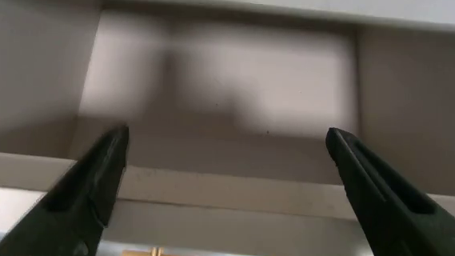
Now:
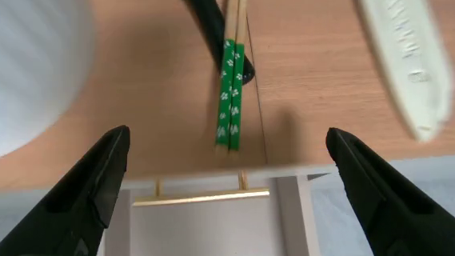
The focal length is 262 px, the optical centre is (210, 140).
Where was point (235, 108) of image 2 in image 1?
out of view
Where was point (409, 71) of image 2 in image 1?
out of view
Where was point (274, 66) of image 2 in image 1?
out of view
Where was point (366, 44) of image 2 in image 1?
out of view
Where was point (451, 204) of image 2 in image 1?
out of view
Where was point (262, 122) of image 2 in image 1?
out of view
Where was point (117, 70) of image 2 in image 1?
out of view
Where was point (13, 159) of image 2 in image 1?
out of view
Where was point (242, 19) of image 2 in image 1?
out of view
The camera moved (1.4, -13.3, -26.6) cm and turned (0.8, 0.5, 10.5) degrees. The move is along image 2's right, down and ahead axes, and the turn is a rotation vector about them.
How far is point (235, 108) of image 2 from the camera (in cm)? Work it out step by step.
Match in image 1: out of view, so can't triangulate
Estimated depth ~ 17.2 cm
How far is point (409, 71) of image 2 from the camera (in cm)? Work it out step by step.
Match in image 1: out of view, so can't triangulate
Estimated depth ~ 19.1 cm
